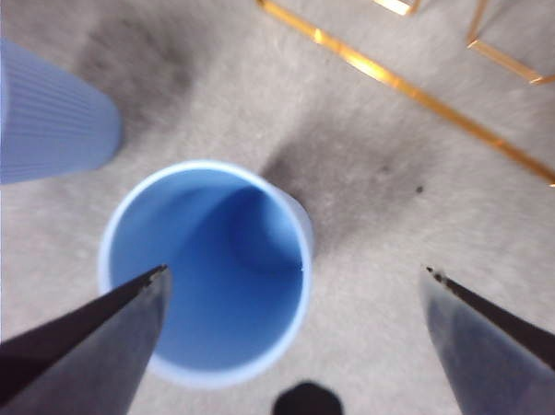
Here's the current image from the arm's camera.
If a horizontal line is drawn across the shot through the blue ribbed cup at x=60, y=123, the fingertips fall below it.
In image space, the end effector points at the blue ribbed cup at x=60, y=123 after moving up.
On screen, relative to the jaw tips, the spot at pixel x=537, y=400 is lower.
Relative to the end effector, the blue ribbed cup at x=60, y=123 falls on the left.
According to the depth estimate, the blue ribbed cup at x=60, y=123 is 21.6 cm from the camera.
